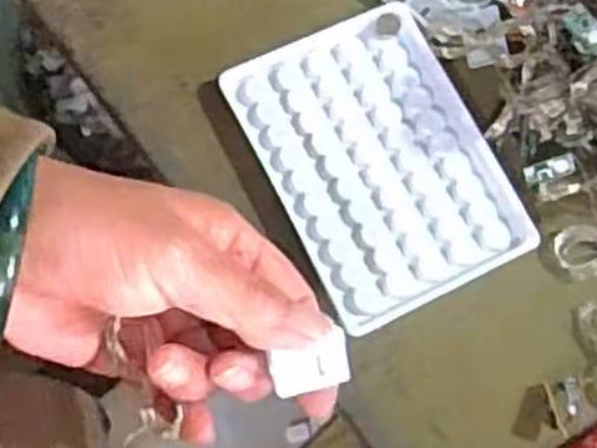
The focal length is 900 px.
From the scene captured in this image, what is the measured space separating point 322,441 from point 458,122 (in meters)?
0.439

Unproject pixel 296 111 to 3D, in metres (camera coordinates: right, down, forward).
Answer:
(-0.001, -0.050, 0.397)

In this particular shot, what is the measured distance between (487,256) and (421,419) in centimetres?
7.4

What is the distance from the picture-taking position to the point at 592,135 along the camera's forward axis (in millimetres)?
395

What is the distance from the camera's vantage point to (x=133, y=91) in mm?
402

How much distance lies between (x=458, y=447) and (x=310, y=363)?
0.312ft

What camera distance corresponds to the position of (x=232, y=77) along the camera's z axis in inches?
15.57

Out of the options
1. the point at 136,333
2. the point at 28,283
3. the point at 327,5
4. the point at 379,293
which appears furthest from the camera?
the point at 327,5

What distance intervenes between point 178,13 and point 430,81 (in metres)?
0.121

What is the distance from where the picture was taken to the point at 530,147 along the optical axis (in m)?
0.399

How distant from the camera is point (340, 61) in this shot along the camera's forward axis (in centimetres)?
40.7

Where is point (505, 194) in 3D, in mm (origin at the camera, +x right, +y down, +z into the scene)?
(91, -13, 393)

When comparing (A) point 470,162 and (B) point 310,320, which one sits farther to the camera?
(A) point 470,162

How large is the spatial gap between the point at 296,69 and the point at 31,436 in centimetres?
19.7

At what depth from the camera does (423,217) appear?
38.7 cm

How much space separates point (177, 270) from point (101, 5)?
180 mm

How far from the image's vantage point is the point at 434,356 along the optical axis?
38.0 centimetres

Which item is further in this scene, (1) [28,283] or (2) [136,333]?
(2) [136,333]

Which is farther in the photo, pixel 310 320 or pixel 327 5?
pixel 327 5

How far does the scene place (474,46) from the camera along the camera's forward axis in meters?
0.411

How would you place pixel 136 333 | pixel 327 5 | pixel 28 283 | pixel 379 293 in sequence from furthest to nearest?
pixel 327 5 → pixel 379 293 → pixel 136 333 → pixel 28 283

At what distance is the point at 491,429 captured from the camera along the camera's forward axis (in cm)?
37.2

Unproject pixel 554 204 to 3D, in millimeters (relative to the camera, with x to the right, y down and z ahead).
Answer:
(114, -9, 398)
